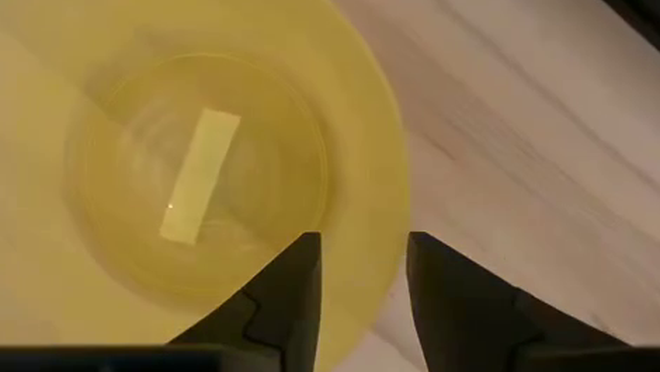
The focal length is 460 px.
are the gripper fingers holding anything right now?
no, they're open and empty
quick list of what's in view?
yellow round dish, pale yellow strip, black gripper fingers
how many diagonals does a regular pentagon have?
A regular pentagon has five diagonals.
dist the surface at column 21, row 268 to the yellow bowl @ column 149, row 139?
63 mm
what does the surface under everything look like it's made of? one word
wood
